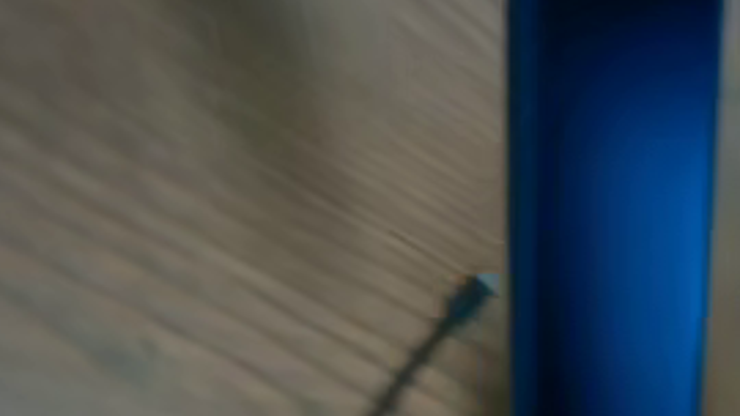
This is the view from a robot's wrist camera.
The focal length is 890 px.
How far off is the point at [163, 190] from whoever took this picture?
approximately 34.4 centimeters

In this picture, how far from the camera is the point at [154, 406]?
approximately 33.3 centimeters

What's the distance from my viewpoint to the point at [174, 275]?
approximately 34.2 centimeters

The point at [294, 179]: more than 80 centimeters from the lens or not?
no

